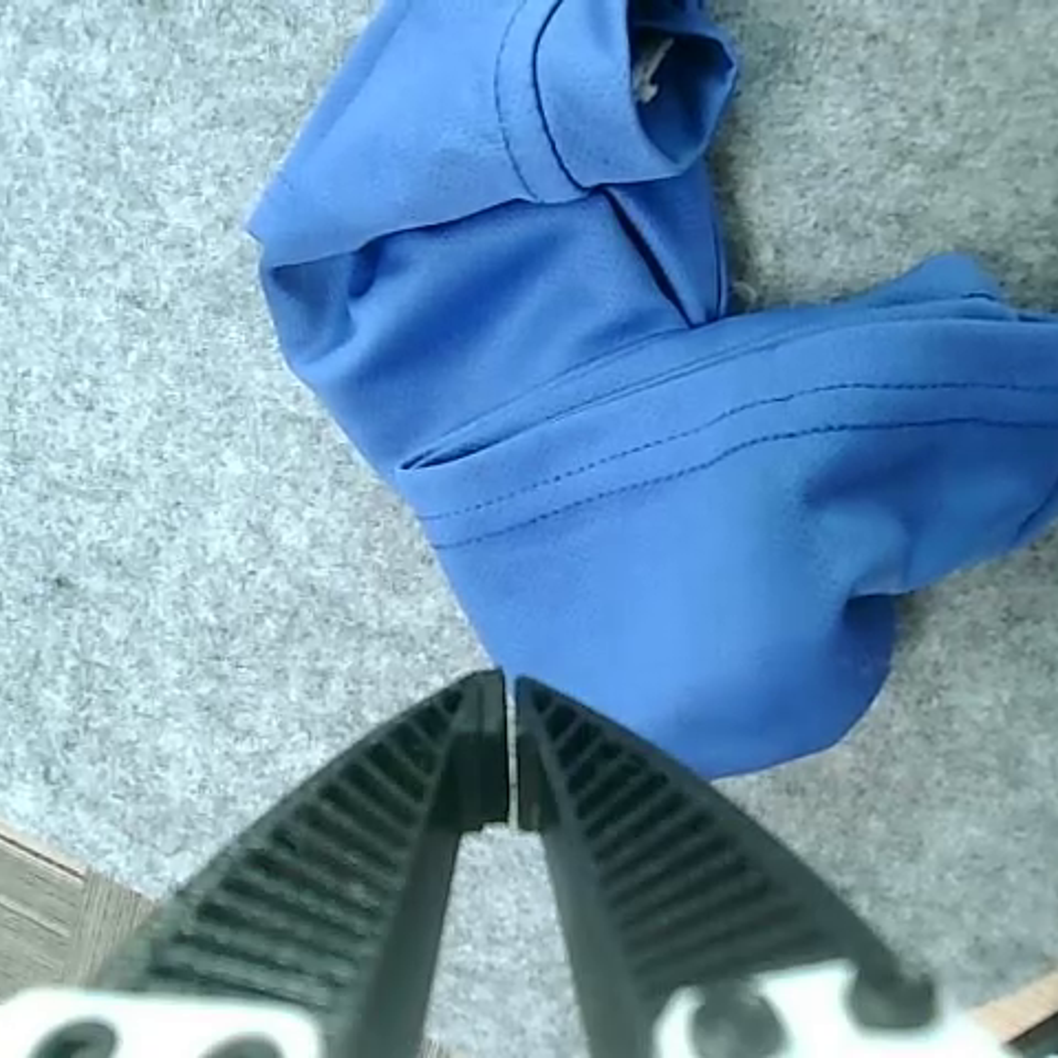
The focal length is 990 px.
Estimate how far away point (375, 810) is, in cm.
10.3
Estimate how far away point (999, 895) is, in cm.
21.9
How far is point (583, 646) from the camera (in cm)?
20.1
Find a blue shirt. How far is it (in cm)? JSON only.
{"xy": [697, 488], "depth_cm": 18.3}
